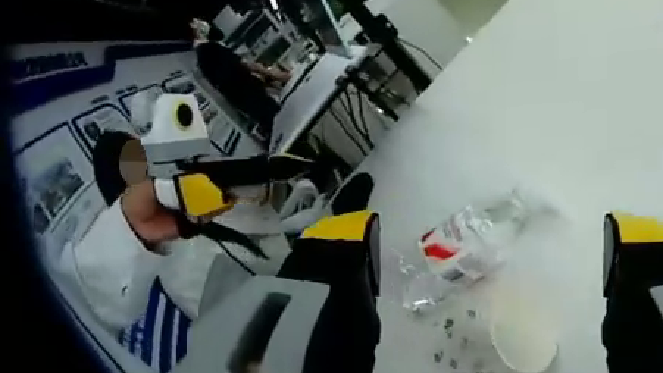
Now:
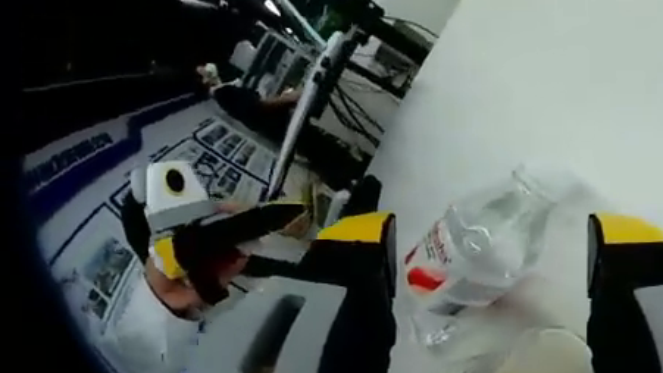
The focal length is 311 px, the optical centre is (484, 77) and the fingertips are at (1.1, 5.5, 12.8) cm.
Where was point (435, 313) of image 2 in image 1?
[443, 277]
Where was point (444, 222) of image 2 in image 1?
[461, 214]
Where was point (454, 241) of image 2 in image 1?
[469, 226]
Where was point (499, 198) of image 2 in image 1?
[493, 207]
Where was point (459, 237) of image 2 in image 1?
[473, 224]
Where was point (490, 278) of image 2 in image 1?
[486, 257]
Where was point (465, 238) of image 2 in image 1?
[478, 225]
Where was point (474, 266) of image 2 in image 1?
[480, 245]
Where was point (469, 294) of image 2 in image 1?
[470, 266]
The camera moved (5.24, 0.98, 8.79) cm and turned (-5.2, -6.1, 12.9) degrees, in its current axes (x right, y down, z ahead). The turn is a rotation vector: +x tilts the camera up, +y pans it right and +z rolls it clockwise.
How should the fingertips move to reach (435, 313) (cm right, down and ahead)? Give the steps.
Match in image 1: (443, 277)
Lens distortion: too large to triangulate
Depth by eye ~ 14.1 cm
Right of the camera ~ -2.9 cm
Down from the camera ~ 13.8 cm
Offset = (right, down, depth) - fingertips = (-2.9, 13.8, 14.1) - (1.1, 5.5, 12.8) = (-4.0, 8.3, 1.3) cm
Between the fingers? no
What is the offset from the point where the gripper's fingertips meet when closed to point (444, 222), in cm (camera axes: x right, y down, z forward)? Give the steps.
Match in image 1: (461, 214)
Lens distortion: small
Corrected for the turn = (461, 214) rotated by (5.2, 6.1, -12.9) degrees = (521, 180)
Parallax in x = 521 - 444 = 77 px
Pixels from centre = 521 - 484 = 37 px
Depth = (focal length * move right - pixels from centre * move ahead) / parallax = (311 * 5.24 - 37 * 8.79) / 77 = (1629.64 - 325.23) / 77 = 1304.41 / 77 = 16.9 cm
Right of the camera ~ -2.4 cm
Down from the camera ~ 8.6 cm
Offset = (right, down, depth) - fingertips = (-2.4, 8.6, 16.9) - (1.1, 5.5, 12.8) = (-3.5, 3.1, 4.1) cm
Between the fingers? no
